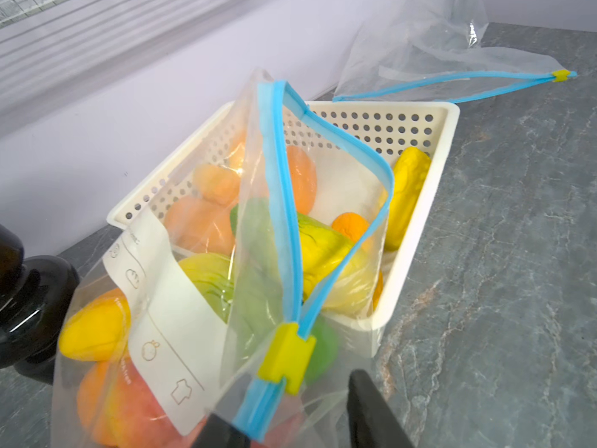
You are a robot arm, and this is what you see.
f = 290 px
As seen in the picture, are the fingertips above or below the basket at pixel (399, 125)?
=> In the picture, the fingertips are below the basket at pixel (399, 125).
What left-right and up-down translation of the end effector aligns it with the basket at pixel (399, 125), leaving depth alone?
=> To line the gripper up with the basket, it should move 12.8 centimeters right and 3.2 centimeters up.
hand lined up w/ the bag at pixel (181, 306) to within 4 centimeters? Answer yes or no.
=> no
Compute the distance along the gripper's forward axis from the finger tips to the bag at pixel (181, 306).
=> Measured along the approach axis, the fingertips are short of the bag at pixel (181, 306) by 5.9 centimeters.
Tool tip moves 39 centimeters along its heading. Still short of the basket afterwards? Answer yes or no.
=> no
